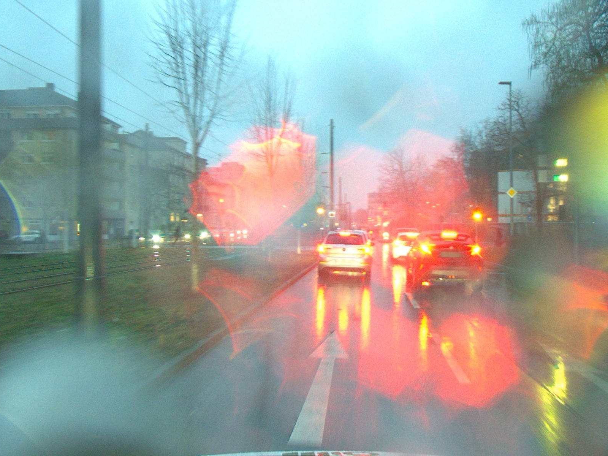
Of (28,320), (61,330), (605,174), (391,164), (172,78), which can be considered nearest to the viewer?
(61,330)

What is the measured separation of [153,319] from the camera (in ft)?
30.8

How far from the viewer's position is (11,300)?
11.6 metres

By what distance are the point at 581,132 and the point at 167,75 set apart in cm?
1699

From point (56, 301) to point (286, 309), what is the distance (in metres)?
4.37

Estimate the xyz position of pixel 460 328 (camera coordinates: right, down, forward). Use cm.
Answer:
(392, 241, 1541)

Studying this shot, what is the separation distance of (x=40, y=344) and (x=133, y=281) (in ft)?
29.5

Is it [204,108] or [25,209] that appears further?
[25,209]

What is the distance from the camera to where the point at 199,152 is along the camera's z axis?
1282cm

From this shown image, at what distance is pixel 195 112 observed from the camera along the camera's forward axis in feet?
41.7

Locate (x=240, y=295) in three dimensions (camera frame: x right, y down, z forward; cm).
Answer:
(-131, 134, 1276)

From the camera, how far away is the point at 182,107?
1267cm

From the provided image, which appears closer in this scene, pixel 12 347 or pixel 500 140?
pixel 12 347

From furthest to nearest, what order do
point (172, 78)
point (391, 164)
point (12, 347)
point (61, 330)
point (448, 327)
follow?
point (391, 164)
point (448, 327)
point (172, 78)
point (61, 330)
point (12, 347)

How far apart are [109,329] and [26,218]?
78.9 m

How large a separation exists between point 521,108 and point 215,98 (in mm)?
14866

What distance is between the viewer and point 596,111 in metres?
22.6

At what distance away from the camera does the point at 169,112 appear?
514 inches

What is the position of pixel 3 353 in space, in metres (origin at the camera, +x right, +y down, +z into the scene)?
(-3.29, 1.31, 6.71)

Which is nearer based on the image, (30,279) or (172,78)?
(172,78)

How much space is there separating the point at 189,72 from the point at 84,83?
188 inches

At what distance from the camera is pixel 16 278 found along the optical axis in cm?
1740

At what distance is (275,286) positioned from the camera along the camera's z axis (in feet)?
48.5
